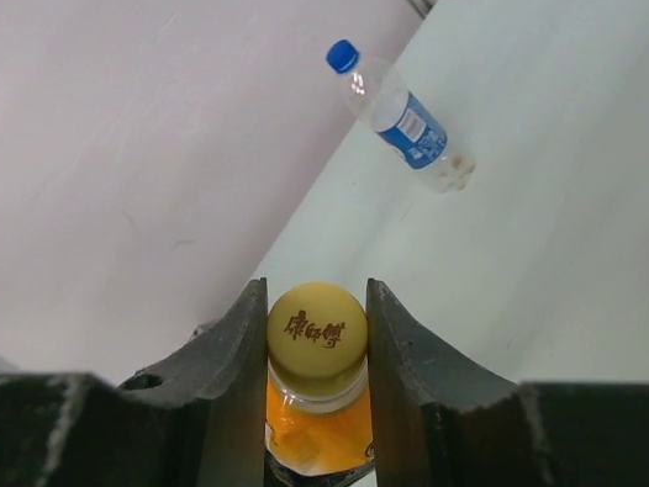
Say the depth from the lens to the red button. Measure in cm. I'd need a view that shows the red button, and this one doesn't.
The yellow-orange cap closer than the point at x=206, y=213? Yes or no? yes
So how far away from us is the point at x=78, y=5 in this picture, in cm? Depth: 64.6 cm.
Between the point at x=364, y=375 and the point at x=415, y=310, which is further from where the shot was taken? The point at x=415, y=310 is the farther one.
